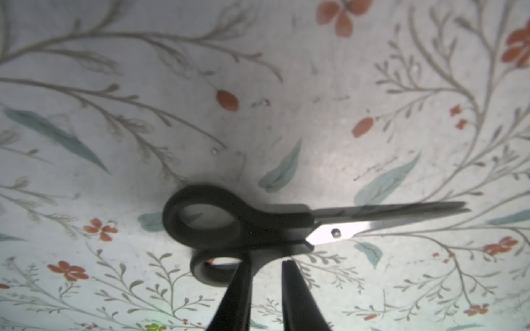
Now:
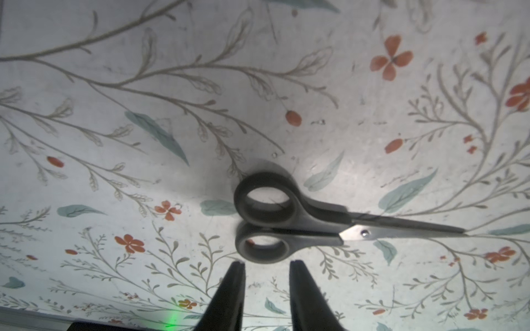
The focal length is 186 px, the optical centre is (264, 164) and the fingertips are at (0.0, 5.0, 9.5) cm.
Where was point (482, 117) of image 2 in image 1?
[471, 80]
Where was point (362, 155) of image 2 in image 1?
[324, 142]
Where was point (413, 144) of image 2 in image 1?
[387, 122]
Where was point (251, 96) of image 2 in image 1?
[163, 74]
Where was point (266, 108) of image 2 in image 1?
[188, 89]
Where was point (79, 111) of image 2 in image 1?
out of view
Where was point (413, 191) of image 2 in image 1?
[393, 181]
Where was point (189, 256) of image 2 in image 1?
[142, 278]
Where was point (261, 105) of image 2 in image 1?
[180, 85]
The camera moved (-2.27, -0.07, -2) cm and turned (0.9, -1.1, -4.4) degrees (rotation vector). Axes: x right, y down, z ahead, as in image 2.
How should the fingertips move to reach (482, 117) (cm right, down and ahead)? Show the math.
In image 1: (471, 80)
Lens distortion: small
With the camera's turn undone = (471, 80) rotated by (-0.9, 1.1, 4.4) degrees = (484, 98)
Shift in y = 98 - 117 = -19 px
Pixels from centre = 98 - 164 = -66 px
Depth = (focal length × move down - pixels from centre × move ahead) / shift = (186 × (-0.07) - (-66) × (-2)) / (-19) = (-13.02 - 132) / (-19) = -145.02 / (-19) = 7.6 cm
Right of the camera = (x - centre x) × depth / focal length = (482 - 264) × 7.6 / 186 = 8.9 cm
Down from the camera = (y - centre y) × depth / focal length = (117 - 164) × 7.6 / 186 = -1.9 cm
Offset = (right, down, depth) - fingertips = (8.9, -1.9, 7.6) - (0.0, 5.0, 9.5) = (8.9, -6.9, -1.9) cm
Would the fingertips close on that exact spot? no
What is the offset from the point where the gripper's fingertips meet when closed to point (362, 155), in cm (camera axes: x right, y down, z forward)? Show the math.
In image 1: (324, 142)
Lens distortion: small
With the camera's turn undone = (324, 142) rotated by (-0.9, 1.1, 4.4) degrees = (329, 150)
Shift in x = 329 - 362 = -33 px
Pixels from centre = 329 - 264 = 65 px
Depth = (focal length × move right - pixels from centre × move ahead) / shift = (186 × (-2.27) - 65 × (-2)) / (-33) = (-422.22 - (-130)) / (-33) = -292.22 / (-33) = 8.9 cm
Right of the camera = (x - centre x) × depth / focal length = (362 - 264) × 8.9 / 186 = 4.7 cm
Down from the camera = (y - centre y) × depth / focal length = (155 - 164) × 8.9 / 186 = -0.4 cm
Offset = (right, down, depth) - fingertips = (4.7, -0.4, 8.9) - (0.0, 5.0, 9.5) = (4.7, -5.4, -0.6) cm
Would the fingertips close on that exact spot? no
